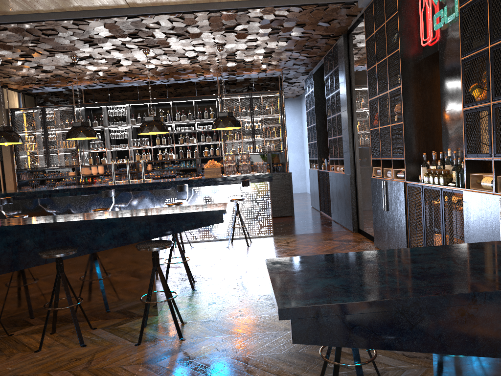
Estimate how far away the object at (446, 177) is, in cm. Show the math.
Opposite edges: (445, 169), (445, 185)
Real size ≈ 16.5 cm
Size in the image = 185 - 169 = 16 px
Focal length ≈ 430 px
Distance = focal length * real size / size in the image = 430 * 16.5 / 16 = 443.4 cm
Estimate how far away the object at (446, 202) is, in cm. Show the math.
Opposite edges: (433, 200), (462, 200)
Real size ≈ 33.3 cm
Size in the image = 462 - 433 = 29 px
Distance = focal length * real size / size in the image = 430 * 33.3 / 29 = 493.8 cm
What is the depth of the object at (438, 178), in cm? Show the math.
Opposite edges: (438, 169), (438, 184)
Real size ≈ 15.9 cm
Size in the image = 184 - 169 = 15 px
Distance = focal length * real size / size in the image = 430 * 15.9 / 15 = 455.8 cm
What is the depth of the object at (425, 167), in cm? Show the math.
Opposite edges: (426, 153), (421, 180)
Real size ≈ 31.4 cm
Size in the image = sqrt((426 - 421)^2 + (180 - 153)^2) = 27 px
Distance = focal length * real size / size in the image = 430 * 31.4 / 27 = 500.1 cm
